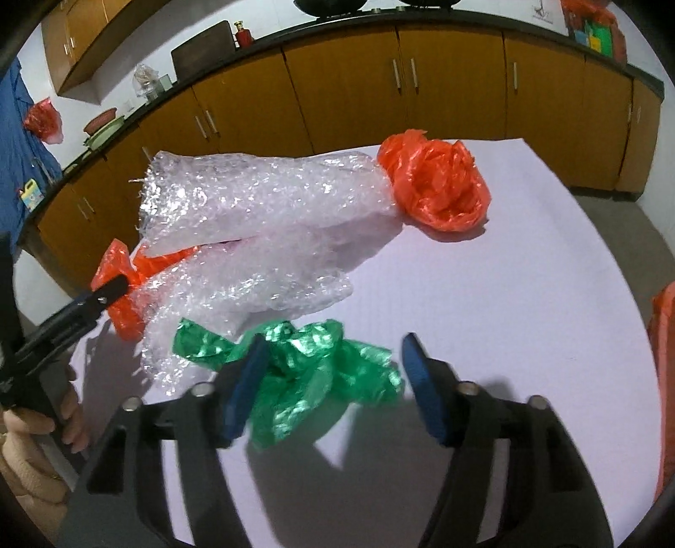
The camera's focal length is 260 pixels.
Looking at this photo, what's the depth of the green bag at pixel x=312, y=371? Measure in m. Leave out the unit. 0.111
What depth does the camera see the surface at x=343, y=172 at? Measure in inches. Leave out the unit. 5.7
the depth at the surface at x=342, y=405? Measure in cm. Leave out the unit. 12.3
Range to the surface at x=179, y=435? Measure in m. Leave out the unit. 0.049
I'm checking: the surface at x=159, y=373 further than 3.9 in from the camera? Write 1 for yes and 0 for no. 1
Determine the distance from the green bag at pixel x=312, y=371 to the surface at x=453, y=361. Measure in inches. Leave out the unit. 2.9
